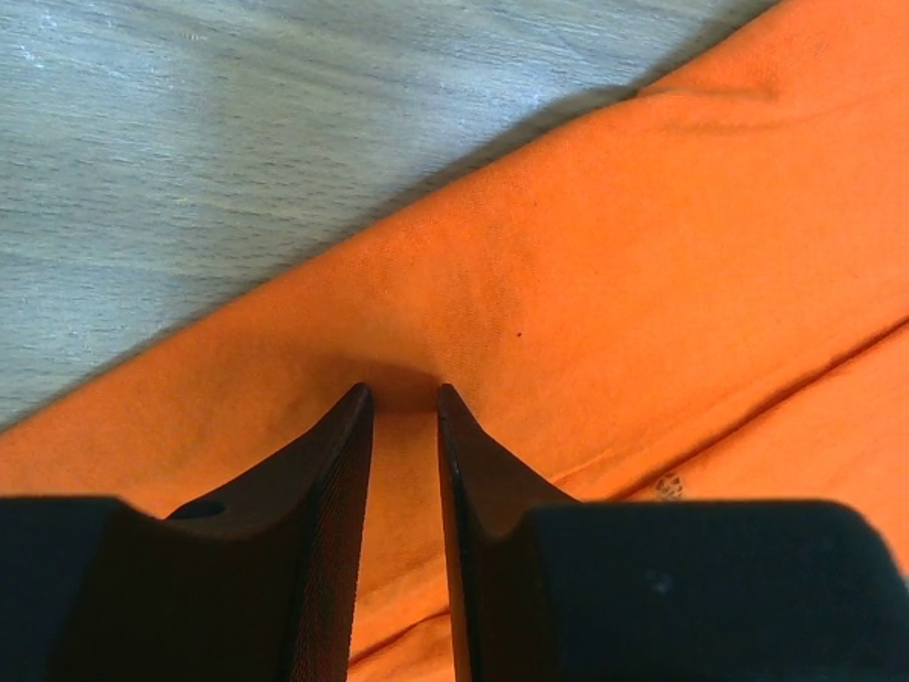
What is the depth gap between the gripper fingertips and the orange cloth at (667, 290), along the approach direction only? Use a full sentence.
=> Counting only the direction the gripper points, the orange cloth at (667, 290) is ahead of the jaw tips by 2.6 centimeters.
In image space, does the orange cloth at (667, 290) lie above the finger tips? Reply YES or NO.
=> YES.
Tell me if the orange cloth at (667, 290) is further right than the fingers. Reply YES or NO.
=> YES
